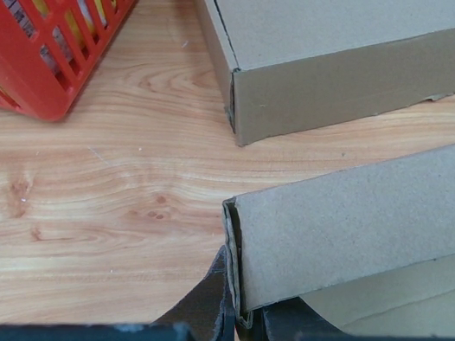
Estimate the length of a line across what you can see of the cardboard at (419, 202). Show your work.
True span ≈ 2.5 cm
Opposite edges: (408, 157), (433, 259)
Apparent span = √((433 - 408)² + (259 - 157)²) = 105 px
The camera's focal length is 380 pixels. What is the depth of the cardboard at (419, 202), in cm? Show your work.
Depth = focal length × true span / apparent span = 380 × 2.5 / 105 = 9.0 cm
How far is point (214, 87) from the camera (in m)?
0.268
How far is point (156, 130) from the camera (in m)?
0.255
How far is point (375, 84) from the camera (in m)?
0.234
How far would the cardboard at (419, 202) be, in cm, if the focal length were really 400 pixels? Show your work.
Depth = focal length × true span / apparent span = 400 × 2.5 / 105 = 9.5 cm
